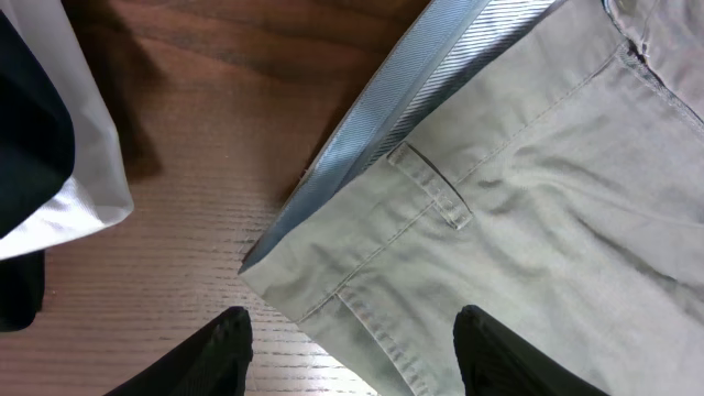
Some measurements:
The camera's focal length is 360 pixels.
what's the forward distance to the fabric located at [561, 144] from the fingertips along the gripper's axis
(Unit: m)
0.098
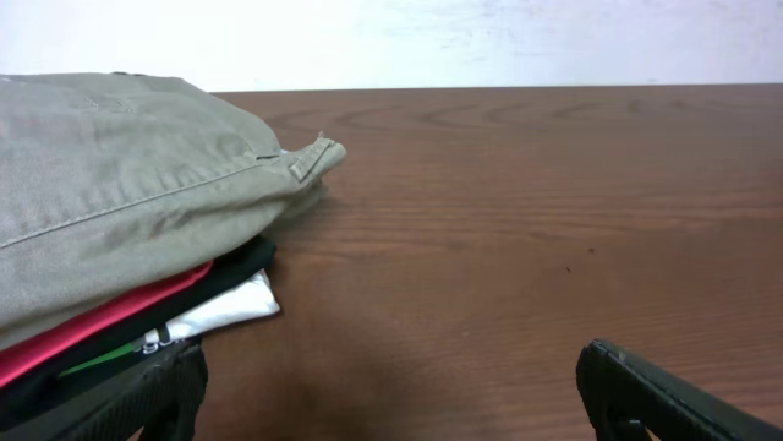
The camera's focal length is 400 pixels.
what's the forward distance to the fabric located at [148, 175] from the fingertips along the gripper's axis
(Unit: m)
0.107
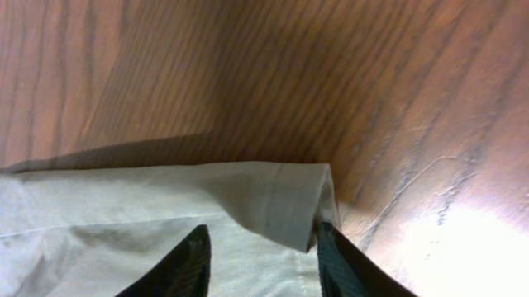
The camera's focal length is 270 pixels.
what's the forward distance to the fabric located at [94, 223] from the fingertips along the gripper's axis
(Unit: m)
0.059
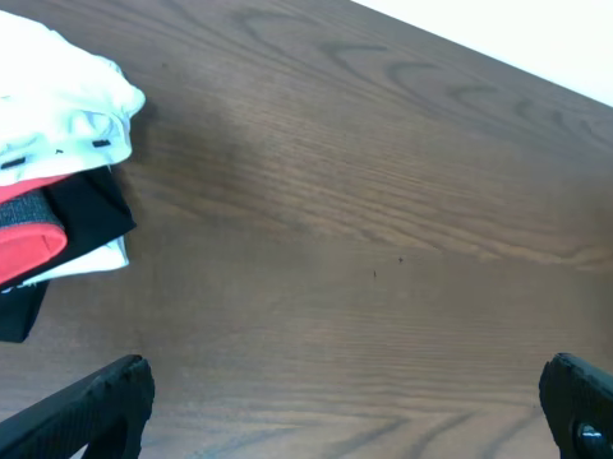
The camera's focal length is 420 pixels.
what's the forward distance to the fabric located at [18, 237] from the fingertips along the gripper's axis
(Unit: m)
0.136
